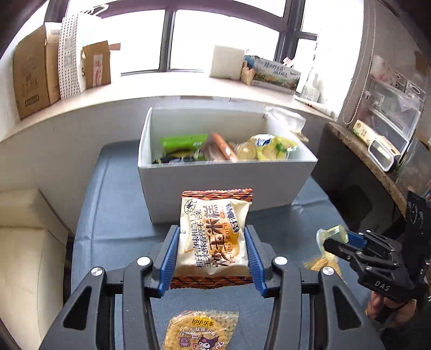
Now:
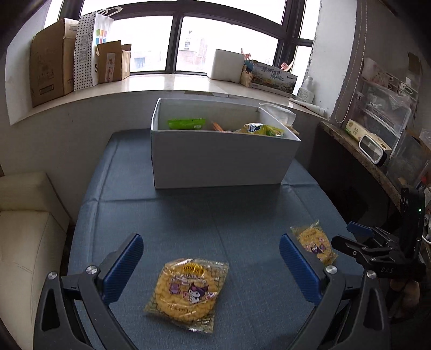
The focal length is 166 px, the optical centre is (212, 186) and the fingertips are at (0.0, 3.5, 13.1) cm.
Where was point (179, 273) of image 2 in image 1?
[188, 327]
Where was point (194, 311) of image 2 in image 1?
out of view
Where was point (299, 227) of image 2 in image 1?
[311, 259]
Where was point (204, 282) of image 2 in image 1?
[213, 333]
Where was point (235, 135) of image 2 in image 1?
[241, 164]
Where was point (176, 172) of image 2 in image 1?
[174, 207]
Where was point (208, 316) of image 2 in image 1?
out of view
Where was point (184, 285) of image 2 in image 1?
[194, 338]
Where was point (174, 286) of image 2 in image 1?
[183, 340]
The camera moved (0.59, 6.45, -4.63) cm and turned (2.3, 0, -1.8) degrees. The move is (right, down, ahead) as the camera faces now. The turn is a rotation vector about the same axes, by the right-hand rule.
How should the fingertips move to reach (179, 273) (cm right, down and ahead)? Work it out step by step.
In image 1: (188, 327)
Lens distortion: too large to triangulate
Depth by eye ≈ 18.1 cm
Right of the camera ≈ -4.1 cm
Down from the camera ≈ 10.6 cm
From the fingertips = (right, down, depth) − fingertips = (-4.1, 10.6, 18.1) − (0.0, 3.5, 13.1) = (-4.1, 7.1, 5.0) cm
Between the fingers? no
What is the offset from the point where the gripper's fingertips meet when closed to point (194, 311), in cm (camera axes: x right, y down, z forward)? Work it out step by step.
In image 1: out of view, so can't triangulate
Depth by eye ≈ 15.1 cm
Right of the camera ≈ -2.1 cm
Down from the camera ≈ 14.4 cm
From the fingertips = (right, down, depth) − fingertips = (-2.1, 14.4, 15.1) − (0.0, 3.5, 13.1) = (-2.1, 10.9, 2.0) cm
Between the fingers? no
